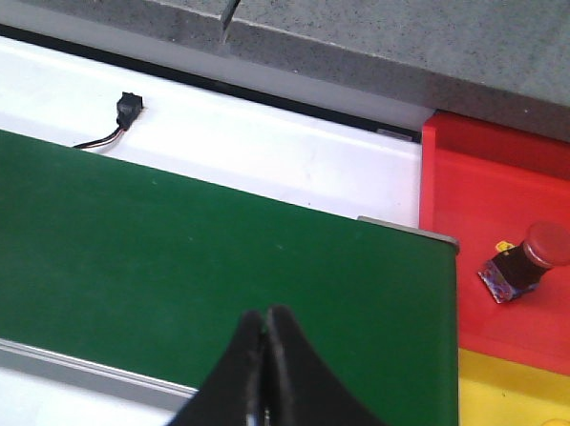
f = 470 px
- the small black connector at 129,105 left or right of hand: left
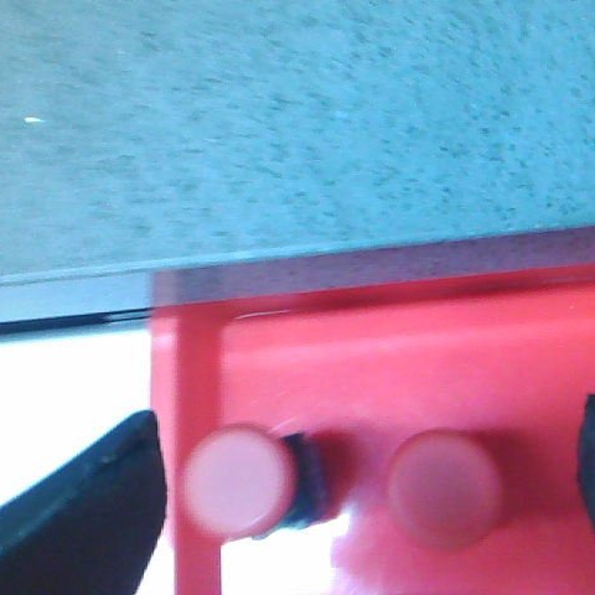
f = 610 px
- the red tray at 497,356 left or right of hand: right
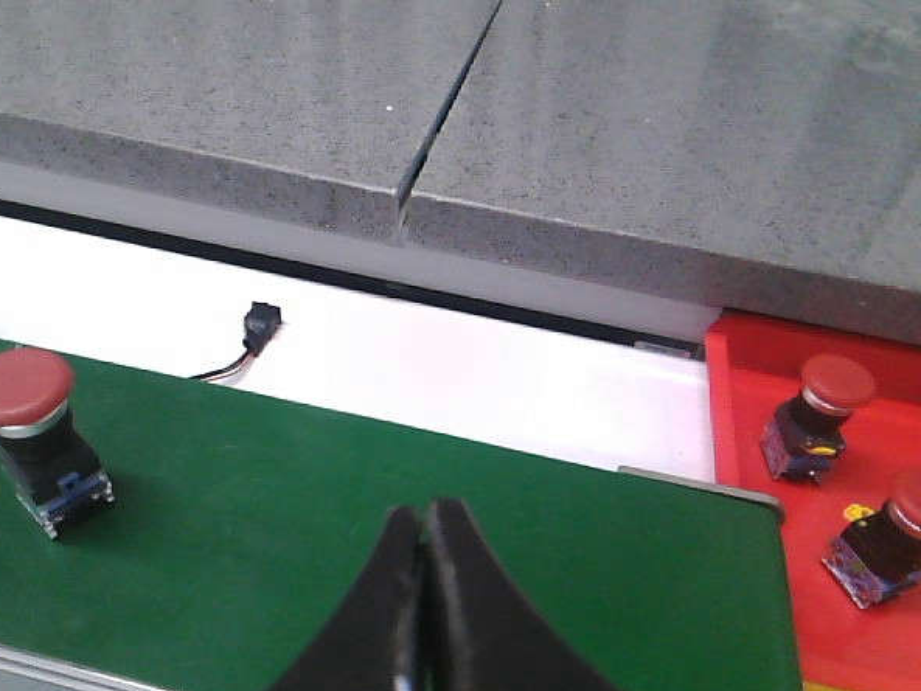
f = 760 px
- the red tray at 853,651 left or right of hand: right
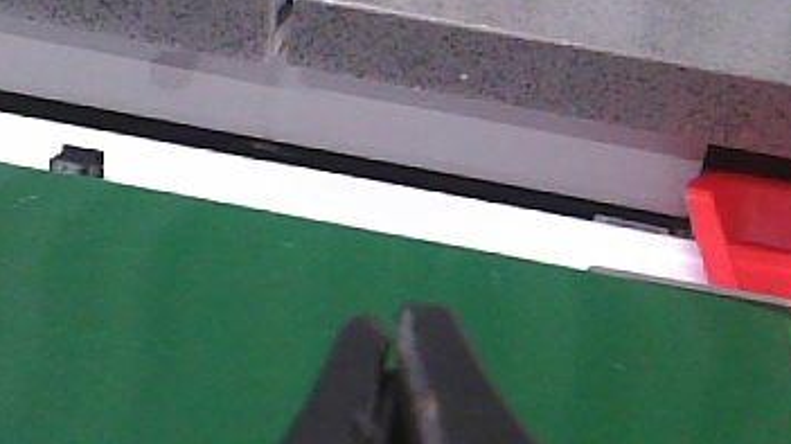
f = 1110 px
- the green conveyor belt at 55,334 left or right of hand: left
